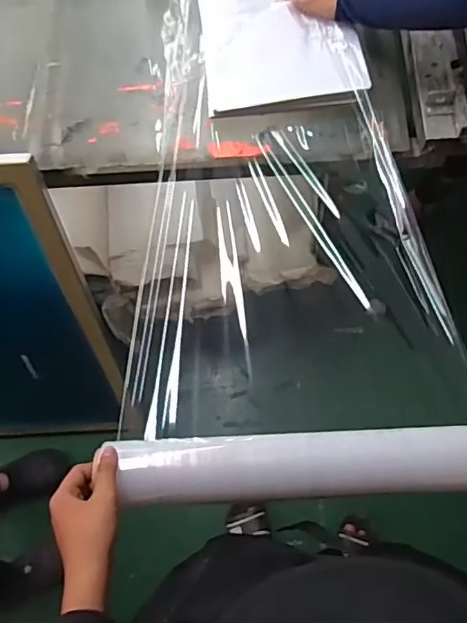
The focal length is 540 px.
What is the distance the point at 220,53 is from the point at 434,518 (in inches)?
60.46

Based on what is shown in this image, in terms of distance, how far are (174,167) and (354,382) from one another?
97.6 cm

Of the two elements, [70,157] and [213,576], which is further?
[70,157]

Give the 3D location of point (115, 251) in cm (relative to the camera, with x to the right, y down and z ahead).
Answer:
(-28.4, -14.6, 132.7)

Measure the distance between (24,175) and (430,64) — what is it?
71.3cm

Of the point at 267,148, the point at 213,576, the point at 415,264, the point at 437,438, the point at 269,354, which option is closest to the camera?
the point at 213,576

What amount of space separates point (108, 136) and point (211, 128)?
0.567ft

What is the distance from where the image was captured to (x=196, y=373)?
1.525m

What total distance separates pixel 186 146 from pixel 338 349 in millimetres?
882

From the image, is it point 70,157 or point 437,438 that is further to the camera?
point 70,157

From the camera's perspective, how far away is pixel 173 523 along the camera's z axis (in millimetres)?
1427

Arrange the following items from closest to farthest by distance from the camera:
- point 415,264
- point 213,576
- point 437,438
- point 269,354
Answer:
point 213,576
point 437,438
point 415,264
point 269,354

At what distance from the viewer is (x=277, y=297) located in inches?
61.25

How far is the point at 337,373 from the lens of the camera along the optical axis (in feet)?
5.236

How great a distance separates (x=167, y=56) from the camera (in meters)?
0.943

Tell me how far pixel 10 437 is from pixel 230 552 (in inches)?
48.77

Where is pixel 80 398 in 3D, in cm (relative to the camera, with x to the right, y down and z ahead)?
(-46.7, 27.0, 168.9)

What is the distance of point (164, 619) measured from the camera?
533mm

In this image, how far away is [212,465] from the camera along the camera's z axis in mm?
612

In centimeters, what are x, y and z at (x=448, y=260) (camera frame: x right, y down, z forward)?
(68.3, -16.0, 167.8)

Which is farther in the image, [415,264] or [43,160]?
[43,160]

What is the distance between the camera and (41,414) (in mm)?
1655

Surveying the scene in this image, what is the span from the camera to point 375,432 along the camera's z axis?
2.085ft
